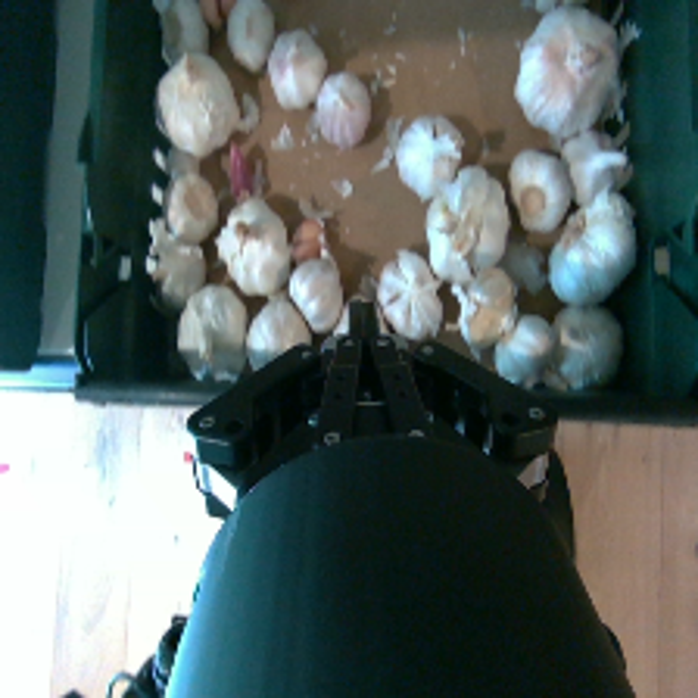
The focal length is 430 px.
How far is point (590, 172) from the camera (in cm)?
25.9
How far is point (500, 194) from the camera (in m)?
0.264
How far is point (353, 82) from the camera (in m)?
0.283
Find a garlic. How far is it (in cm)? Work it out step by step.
Location: (412, 291)
Opposite edges: (378, 294), (437, 294)
Apparent size = 437 - 378 = 59 px
Physical size ≈ 3.8 cm
Depth = focal length * physical size / apparent size = 430 * 3.8 / 59 = 27.7 cm
